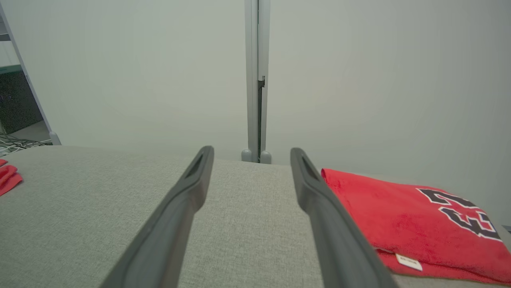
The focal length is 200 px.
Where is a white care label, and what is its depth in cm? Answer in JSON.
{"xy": [407, 261], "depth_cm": 20.1}
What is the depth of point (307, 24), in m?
0.511
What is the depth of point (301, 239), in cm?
23.6
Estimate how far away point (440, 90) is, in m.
0.503
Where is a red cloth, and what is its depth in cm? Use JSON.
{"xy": [417, 222], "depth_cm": 22.4}
